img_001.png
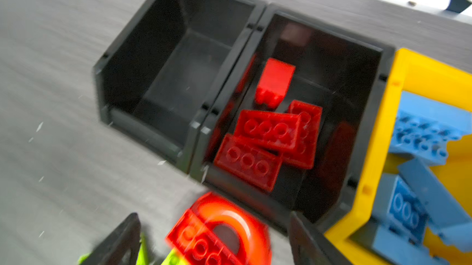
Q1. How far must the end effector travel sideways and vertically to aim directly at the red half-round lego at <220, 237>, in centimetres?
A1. 0.7 cm right, 11.2 cm down

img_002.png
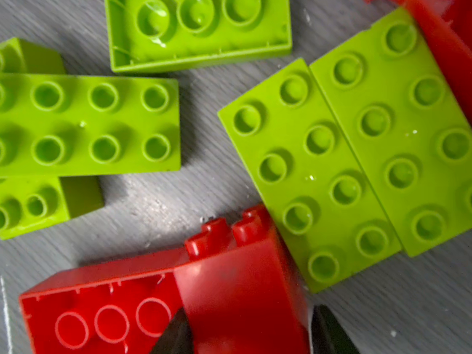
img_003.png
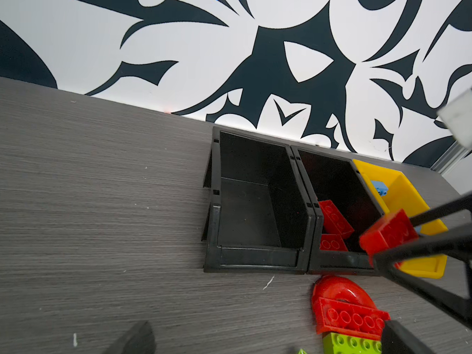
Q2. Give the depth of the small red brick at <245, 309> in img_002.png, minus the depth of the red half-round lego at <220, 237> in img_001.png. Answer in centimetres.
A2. -11.8 cm

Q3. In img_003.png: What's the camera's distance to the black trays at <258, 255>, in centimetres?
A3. 26.2 cm

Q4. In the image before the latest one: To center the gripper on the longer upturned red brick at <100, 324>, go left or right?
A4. Left

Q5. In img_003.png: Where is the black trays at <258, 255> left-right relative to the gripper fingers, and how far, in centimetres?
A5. 0.4 cm left

